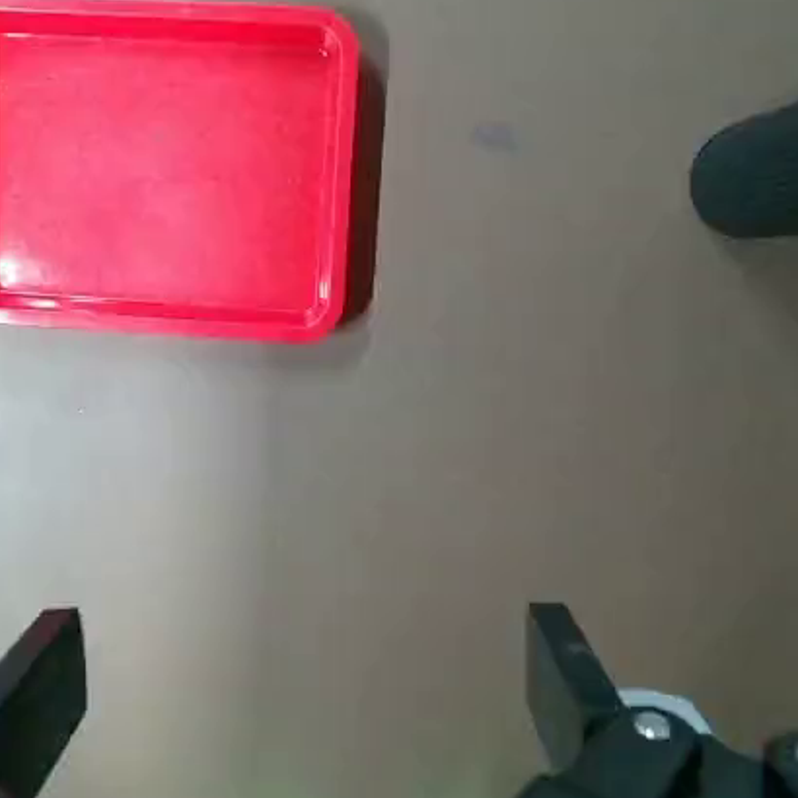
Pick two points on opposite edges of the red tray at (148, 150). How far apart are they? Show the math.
Physical size ≈ 25.9 cm
Opposite edges: (138, 329), (154, 0)
Size in the image = √((154 − 138)² + (329 − 0)²) = 329 px
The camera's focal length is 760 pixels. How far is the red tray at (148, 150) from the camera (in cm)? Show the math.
Depth = focal length × physical size / size in the image = 760 × 25.9 / 329 = 59.8 cm
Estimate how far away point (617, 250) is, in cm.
62.7
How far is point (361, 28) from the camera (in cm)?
61.3
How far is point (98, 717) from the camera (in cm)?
69.8
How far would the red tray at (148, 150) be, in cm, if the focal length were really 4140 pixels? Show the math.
Depth = focal length × physical size / size in the image = 4140 × 25.9 / 329 = 325.9 cm
